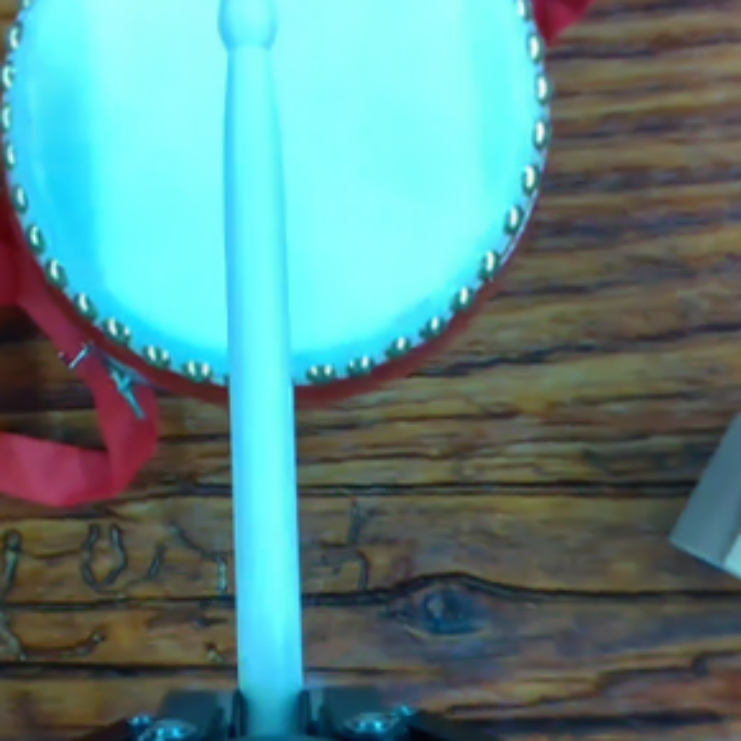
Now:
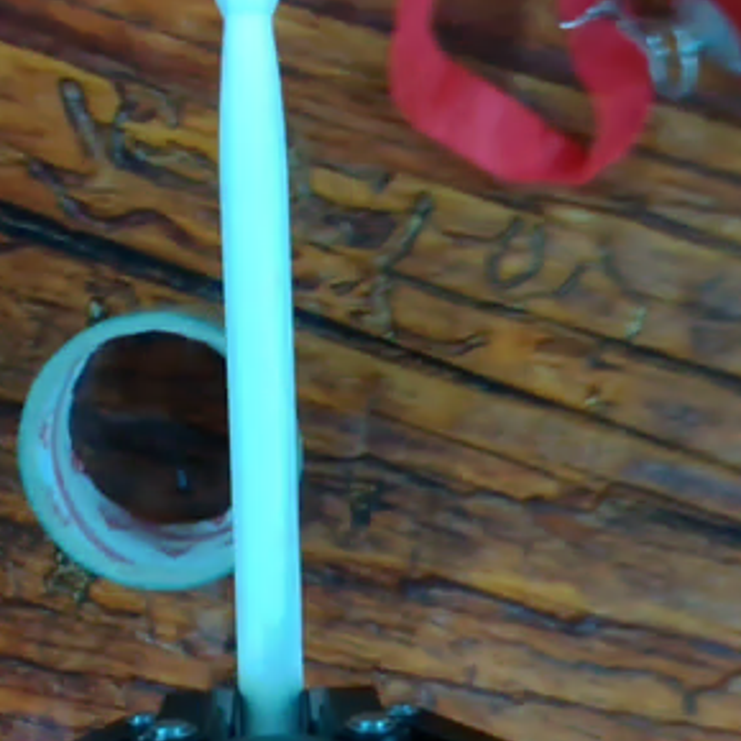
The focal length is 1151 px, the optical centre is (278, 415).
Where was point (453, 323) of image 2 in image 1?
[73, 628]
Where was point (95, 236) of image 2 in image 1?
out of view
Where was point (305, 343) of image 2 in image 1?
out of view
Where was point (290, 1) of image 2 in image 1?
out of view
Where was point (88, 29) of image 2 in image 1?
out of view
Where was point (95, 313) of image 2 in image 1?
out of view
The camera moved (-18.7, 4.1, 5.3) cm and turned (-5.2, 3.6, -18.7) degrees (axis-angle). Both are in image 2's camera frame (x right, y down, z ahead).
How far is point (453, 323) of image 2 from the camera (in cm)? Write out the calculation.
In image 1: (73, 628)
Lens distortion: small
Corrected for the turn = (73, 628) rotated by (5.2, -3.6, 18.7) degrees = (-40, 437)
Shift in x = -40 - 453 = -493 px
Pixels from centre = -40 - 278 = -318 px
Depth = (focal length * move right - pixels from centre * move ahead) / shift = (1151 * (-18.7) - (-318) * 5.3) / (-493) = (-21523.7 - (-1685.4)) / (-493) = -19838.3 / (-493) = 40.2 cm
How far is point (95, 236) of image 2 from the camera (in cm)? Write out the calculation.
In image 1: out of view, so can't triangulate
Estimated depth ≈ 39.5 cm
